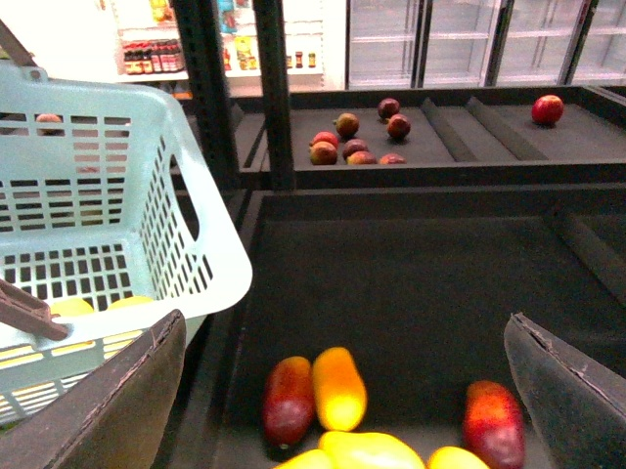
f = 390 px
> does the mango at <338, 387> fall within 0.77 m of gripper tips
Yes
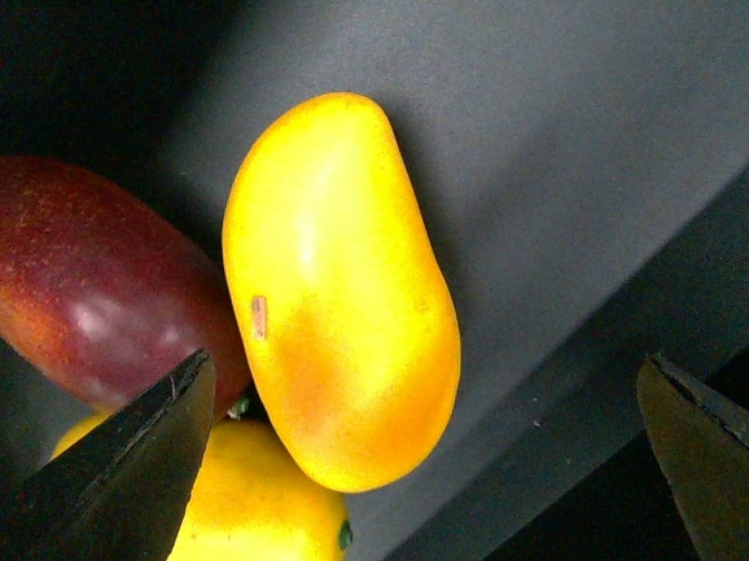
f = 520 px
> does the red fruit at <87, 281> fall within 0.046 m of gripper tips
No
